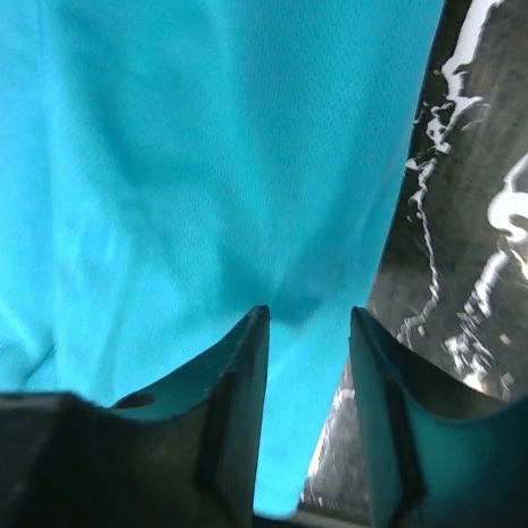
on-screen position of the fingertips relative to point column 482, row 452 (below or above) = Above.
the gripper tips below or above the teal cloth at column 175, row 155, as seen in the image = Below.
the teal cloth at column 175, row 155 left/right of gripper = Left.
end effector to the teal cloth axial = 33 millimetres.
